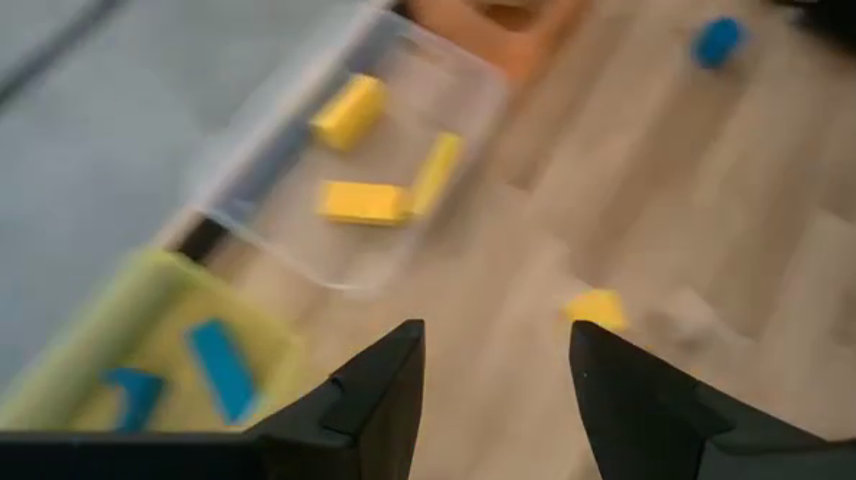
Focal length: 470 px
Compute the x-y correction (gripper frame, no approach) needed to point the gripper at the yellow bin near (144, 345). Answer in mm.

242mm left and 115mm down

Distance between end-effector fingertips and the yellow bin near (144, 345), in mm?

about 333mm

